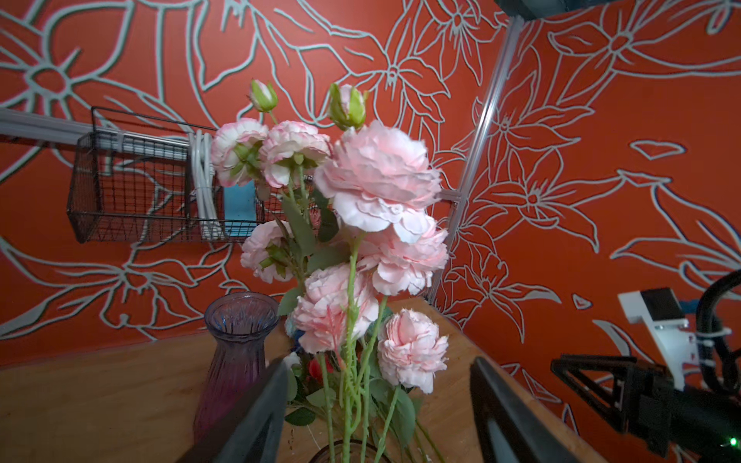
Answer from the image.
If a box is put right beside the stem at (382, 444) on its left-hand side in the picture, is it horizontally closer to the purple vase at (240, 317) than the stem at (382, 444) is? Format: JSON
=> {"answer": "yes"}
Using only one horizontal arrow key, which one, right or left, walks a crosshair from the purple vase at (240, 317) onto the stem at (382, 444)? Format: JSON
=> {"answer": "right"}
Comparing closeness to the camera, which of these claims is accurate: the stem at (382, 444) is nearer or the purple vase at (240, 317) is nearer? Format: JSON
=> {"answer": "the stem is nearer"}
